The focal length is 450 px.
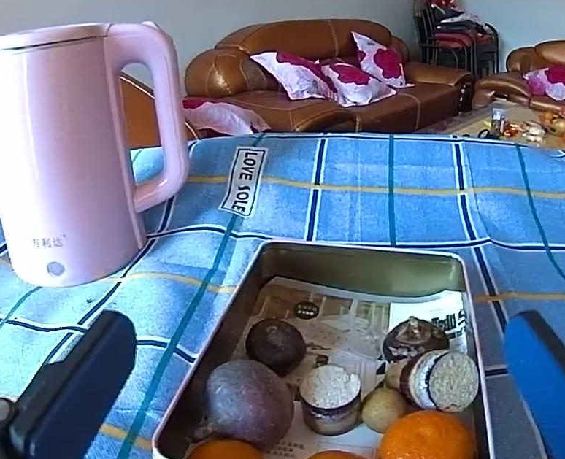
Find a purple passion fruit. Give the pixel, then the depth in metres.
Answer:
[251,402], 0.205 metres

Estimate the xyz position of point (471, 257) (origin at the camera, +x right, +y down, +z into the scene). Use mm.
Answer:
(168, 27, 373)

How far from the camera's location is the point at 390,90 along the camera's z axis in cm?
279.7

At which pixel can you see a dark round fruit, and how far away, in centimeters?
(277, 346), 26.7 centimeters

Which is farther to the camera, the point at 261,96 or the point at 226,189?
the point at 261,96

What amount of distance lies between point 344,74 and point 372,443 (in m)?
2.595

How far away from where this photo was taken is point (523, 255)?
369 millimetres

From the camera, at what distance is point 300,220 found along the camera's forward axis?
0.436 meters

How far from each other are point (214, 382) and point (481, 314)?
0.207 metres

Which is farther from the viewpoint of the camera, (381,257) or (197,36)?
(197,36)

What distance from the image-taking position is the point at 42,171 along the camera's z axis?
1.072 feet

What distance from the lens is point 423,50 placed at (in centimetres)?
375.9

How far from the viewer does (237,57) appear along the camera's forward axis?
7.906 feet

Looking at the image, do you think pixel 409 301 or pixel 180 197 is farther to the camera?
pixel 180 197

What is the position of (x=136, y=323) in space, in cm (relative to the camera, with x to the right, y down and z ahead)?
(-10.7, 7.0, 31.0)

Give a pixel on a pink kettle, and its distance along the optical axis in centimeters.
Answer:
(76, 156), 33.6 centimeters

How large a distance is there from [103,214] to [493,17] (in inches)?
173.78

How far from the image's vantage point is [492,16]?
11.911ft

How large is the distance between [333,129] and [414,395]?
2057 millimetres

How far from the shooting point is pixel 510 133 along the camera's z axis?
1.743 m
